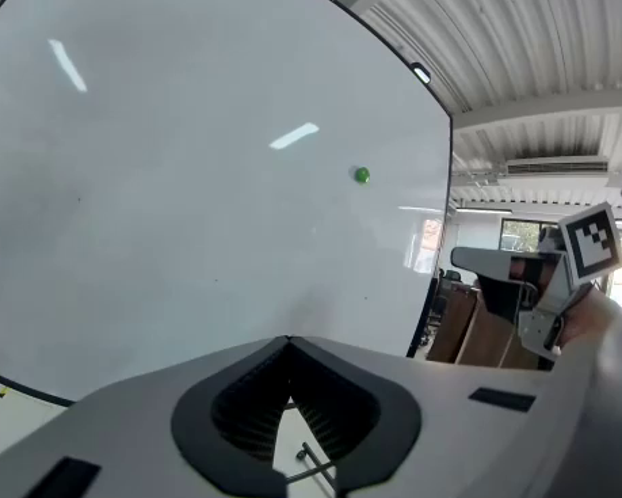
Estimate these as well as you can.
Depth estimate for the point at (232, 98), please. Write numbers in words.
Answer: twenty-three centimetres
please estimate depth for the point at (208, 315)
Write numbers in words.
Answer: twenty-seven centimetres
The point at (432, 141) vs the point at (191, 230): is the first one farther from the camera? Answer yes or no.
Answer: yes
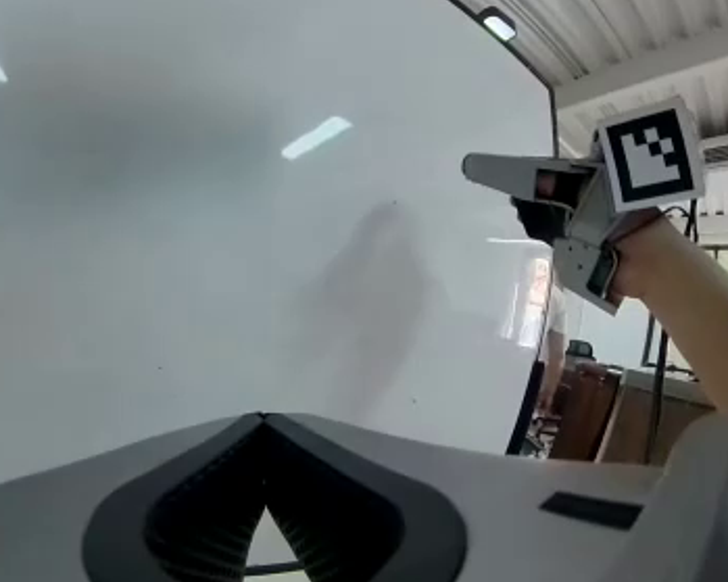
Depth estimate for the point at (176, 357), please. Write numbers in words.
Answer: twenty-five centimetres
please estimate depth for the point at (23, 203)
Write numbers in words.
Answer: sixteen centimetres
